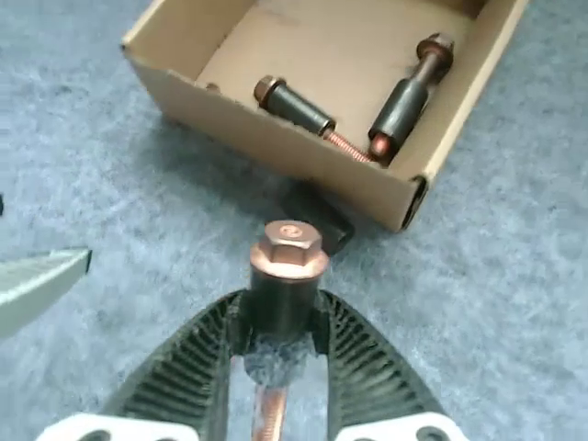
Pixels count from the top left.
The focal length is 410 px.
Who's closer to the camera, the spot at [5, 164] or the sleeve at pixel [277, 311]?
the sleeve at pixel [277, 311]
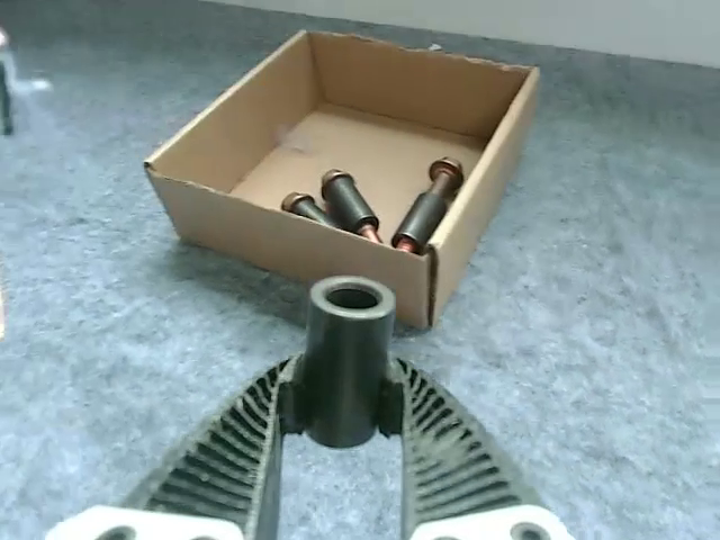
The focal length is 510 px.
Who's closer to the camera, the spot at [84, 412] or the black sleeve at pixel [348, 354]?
the black sleeve at pixel [348, 354]
